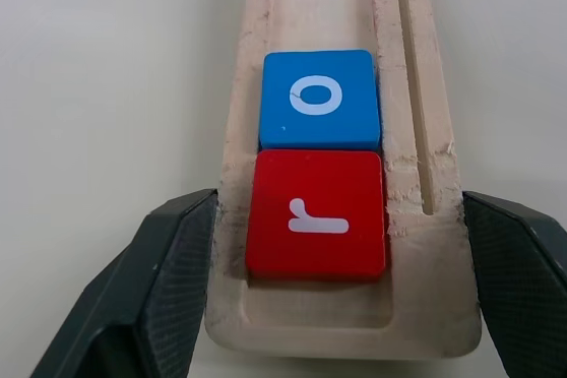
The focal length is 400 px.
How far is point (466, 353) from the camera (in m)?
0.083
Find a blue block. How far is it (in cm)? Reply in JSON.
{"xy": [318, 96], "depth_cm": 10.5}
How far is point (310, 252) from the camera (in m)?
0.088
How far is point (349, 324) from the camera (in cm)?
8.7
